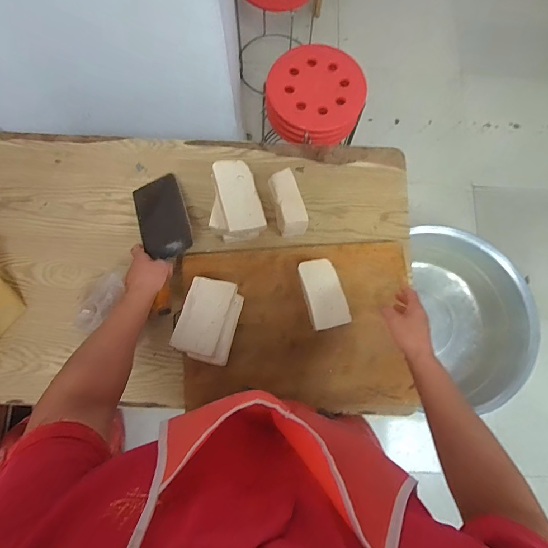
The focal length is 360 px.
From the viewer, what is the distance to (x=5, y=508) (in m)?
0.252

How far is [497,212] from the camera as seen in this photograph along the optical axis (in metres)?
1.606

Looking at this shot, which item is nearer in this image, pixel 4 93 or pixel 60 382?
pixel 60 382

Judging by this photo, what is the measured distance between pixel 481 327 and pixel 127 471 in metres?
1.010

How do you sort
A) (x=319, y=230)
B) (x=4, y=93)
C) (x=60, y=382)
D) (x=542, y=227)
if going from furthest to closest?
(x=542, y=227), (x=4, y=93), (x=319, y=230), (x=60, y=382)

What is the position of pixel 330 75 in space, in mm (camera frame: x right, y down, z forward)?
(173, -609, 1105)

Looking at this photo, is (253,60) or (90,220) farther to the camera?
(253,60)

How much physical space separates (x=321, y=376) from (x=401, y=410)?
0.172 metres

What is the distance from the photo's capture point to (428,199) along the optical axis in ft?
5.383

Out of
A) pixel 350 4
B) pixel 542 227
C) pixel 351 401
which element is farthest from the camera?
pixel 350 4

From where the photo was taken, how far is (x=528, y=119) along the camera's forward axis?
168.4 centimetres

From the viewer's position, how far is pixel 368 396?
70.4 cm

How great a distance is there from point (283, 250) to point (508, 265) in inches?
25.79

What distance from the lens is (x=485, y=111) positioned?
1.687 m

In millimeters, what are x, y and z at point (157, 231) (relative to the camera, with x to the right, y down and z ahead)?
(-229, -84, 706)

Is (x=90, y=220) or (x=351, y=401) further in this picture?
(x=90, y=220)

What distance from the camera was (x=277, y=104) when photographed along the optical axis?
3.661ft

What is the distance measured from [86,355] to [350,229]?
0.568 meters

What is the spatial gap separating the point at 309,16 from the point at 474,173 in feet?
3.599

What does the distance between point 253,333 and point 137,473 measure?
0.424 metres

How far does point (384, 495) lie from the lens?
0.928 ft

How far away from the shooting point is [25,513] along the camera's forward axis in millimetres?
246

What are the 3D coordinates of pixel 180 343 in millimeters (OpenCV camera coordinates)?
(-166, 122, 637)
